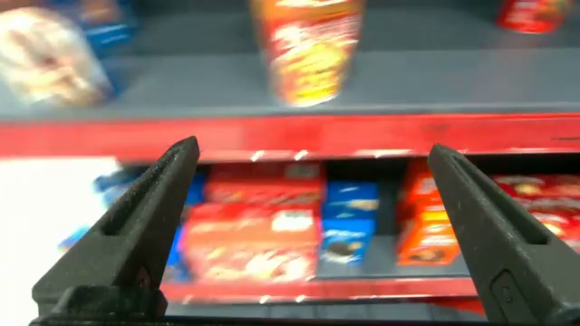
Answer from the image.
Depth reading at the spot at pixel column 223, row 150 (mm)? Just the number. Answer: 328
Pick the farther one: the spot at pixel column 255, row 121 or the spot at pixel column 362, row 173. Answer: spot at pixel column 362, row 173
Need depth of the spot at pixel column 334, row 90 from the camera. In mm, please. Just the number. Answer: 309
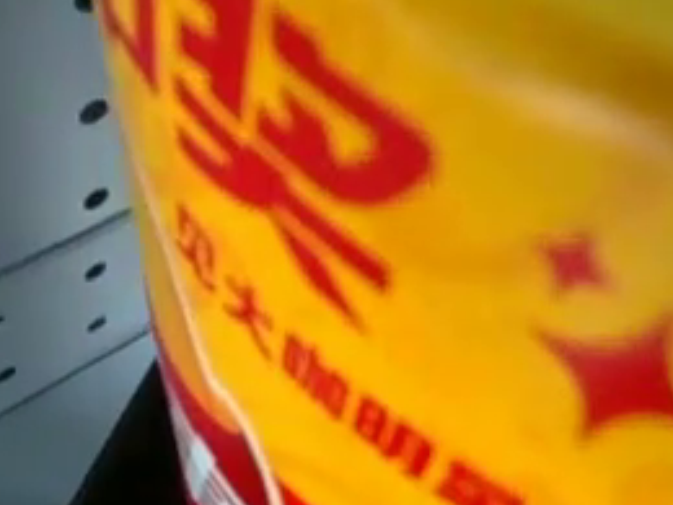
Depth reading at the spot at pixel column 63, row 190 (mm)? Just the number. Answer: 147
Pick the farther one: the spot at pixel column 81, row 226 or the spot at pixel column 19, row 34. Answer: spot at pixel column 81, row 226
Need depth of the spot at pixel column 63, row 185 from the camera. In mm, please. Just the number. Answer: 146
